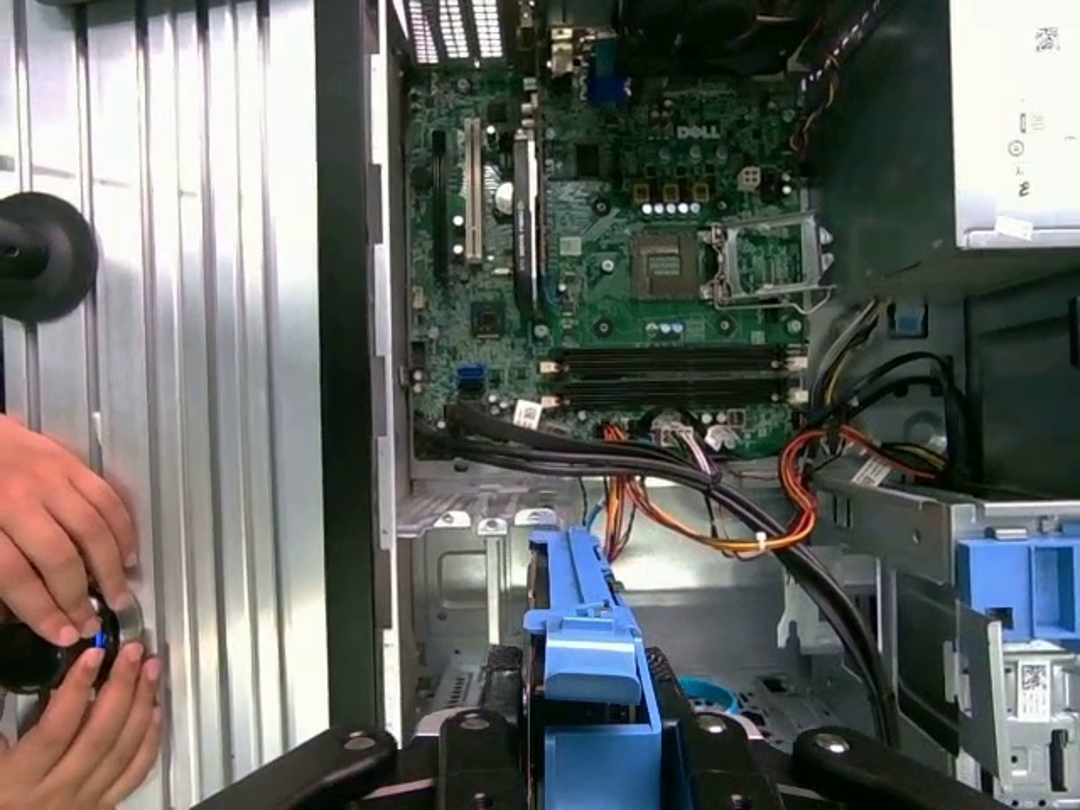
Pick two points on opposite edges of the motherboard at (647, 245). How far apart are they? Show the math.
True span ≈ 24.6 cm
Edge pixels: (411, 221), (819, 264)
Span in pixels = √((819 − 411)² + (264 − 221)²) = 410 px
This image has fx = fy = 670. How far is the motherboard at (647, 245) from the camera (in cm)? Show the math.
Depth = focal length × true span ÷ span in pixels = 670 × 24.6 ÷ 410 = 40.2 cm
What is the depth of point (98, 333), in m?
0.432
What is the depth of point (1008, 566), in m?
0.258
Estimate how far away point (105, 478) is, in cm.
43.2
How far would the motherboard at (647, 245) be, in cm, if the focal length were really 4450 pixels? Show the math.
Depth = focal length × true span ÷ span in pixels = 4450 × 24.6 ÷ 410 = 267.0 cm
